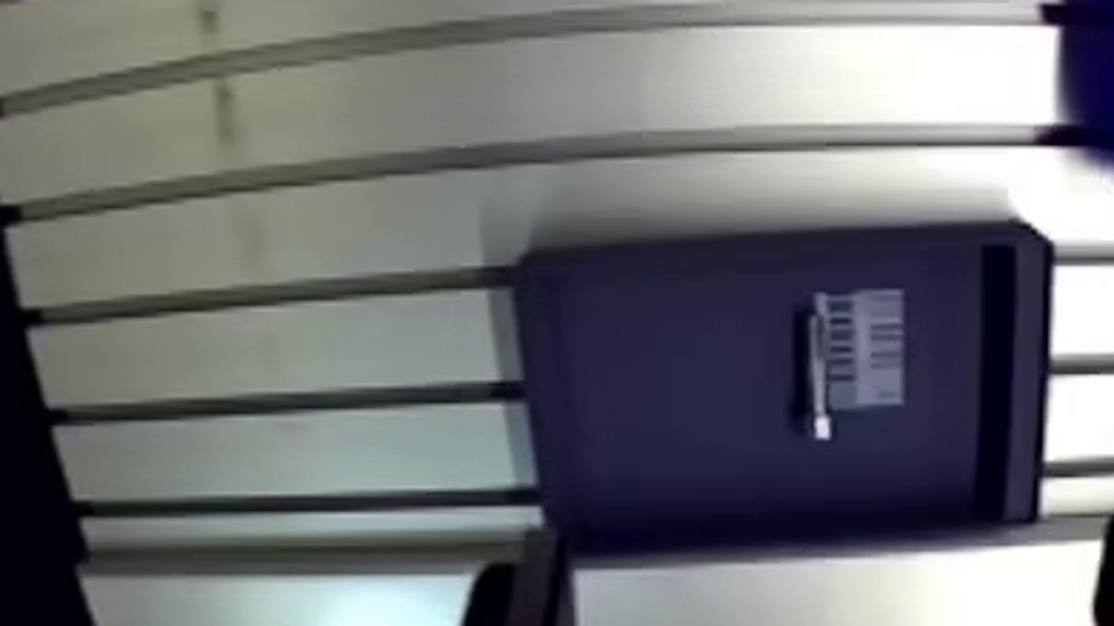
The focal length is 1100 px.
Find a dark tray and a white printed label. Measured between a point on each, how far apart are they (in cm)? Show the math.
Dark tray: at (684, 464), depth ≈ 46.6 cm
White printed label: at (864, 350), depth ≈ 44.4 cm
Gap in the image plane ≈ 8.7 cm
Depth gap = 46.6 - 44.4 = 2.2 cm
Total distance = sqrt(gap in the image plane^2 + depth gap^2) = sqrt(8.7^2 + 2.2^2) = 9.0 cm
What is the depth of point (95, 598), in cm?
49.4
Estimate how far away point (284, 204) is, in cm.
42.9
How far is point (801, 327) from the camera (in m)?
0.440
